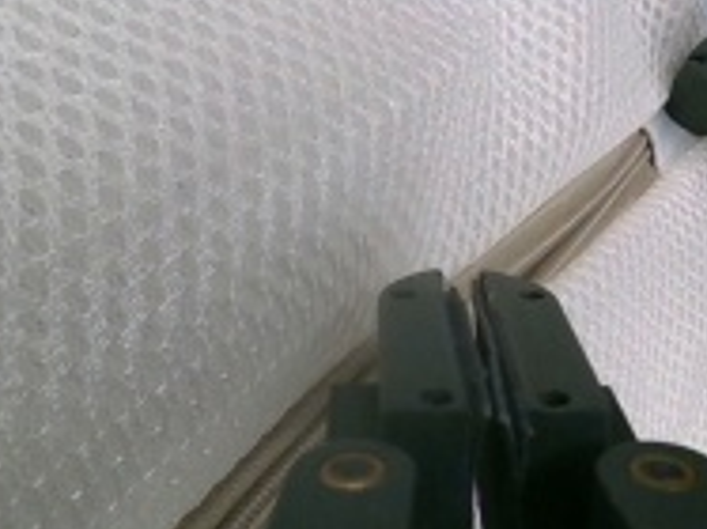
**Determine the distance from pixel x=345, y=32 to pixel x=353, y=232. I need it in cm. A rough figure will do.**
3

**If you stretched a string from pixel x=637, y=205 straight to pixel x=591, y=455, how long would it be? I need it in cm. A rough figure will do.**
12

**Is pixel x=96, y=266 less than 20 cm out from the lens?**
Yes.

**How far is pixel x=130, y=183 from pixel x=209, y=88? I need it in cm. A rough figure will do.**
2

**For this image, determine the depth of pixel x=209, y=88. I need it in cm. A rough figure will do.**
11

